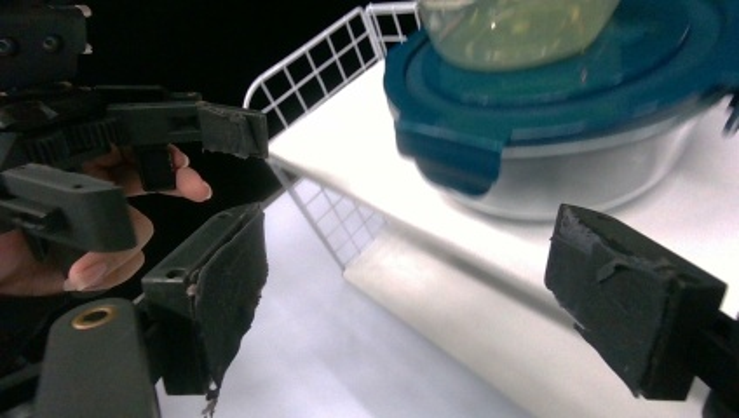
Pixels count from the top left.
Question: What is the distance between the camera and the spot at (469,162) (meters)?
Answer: 0.142 meters

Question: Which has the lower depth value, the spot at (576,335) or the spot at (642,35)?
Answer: the spot at (642,35)

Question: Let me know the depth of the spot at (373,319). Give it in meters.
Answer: 0.403 meters

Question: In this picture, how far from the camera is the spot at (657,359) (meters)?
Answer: 0.067 meters

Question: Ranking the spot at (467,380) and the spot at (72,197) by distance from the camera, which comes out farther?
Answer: the spot at (467,380)

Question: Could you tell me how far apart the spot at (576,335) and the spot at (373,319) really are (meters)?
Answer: 0.190 meters

